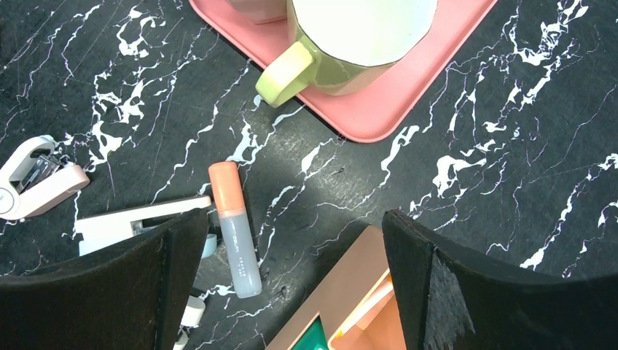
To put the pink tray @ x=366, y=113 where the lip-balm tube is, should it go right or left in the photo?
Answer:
Left.
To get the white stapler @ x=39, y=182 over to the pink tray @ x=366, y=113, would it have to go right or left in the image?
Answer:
Right.
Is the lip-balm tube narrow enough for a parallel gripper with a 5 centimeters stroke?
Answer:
Yes.
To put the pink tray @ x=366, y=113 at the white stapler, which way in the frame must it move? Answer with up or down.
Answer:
Down.
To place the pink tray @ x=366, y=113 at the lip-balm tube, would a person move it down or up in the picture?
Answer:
Down.
